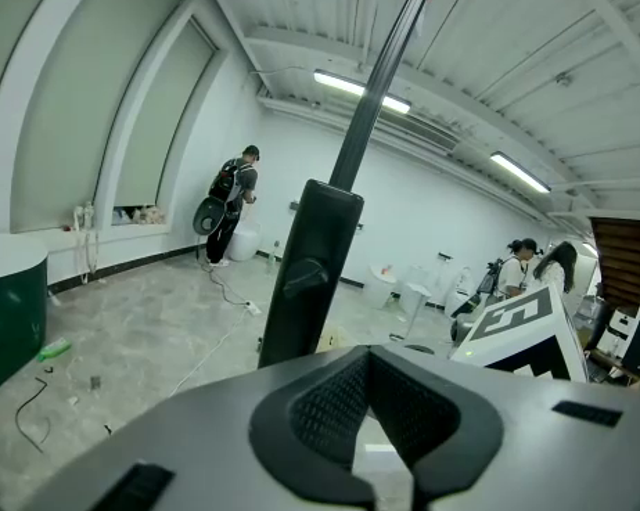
Input: What's the as-the-crow-flies distance from the surface at (481, 133) to the surface at (220, 279)? Roughly is fine.
Output: about 4.1 metres
Input: Where in the image can you see a post?
Output: (315, 267)
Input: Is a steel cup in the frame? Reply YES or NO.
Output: NO
